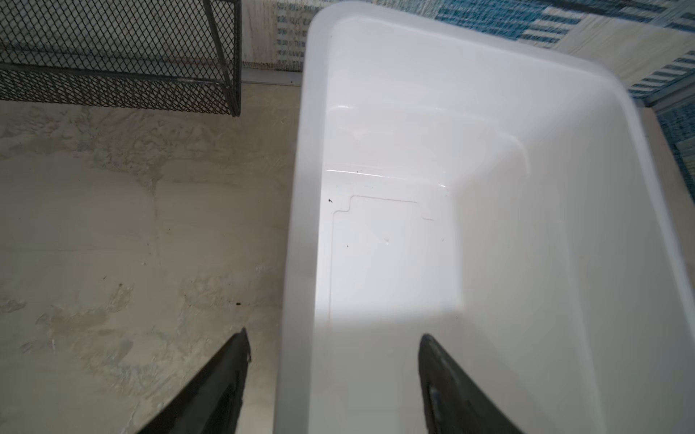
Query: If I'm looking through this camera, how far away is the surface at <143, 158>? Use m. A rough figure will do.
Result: The camera is separated from the surface at <143, 158> by 0.27 metres.
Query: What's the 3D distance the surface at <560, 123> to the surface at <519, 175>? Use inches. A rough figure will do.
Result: A string stretched from the surface at <560, 123> to the surface at <519, 175> would measure 2 inches.
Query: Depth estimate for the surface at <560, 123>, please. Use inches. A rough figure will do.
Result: The distance between the lens and the surface at <560, 123> is 8 inches.
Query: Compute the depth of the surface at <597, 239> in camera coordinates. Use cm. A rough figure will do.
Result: From the lens, the surface at <597, 239> is about 16 centimetres away.
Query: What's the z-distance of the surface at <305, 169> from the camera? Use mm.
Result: Looking through the camera, the surface at <305, 169> is about 114 millimetres away.
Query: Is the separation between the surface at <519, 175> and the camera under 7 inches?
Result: nope
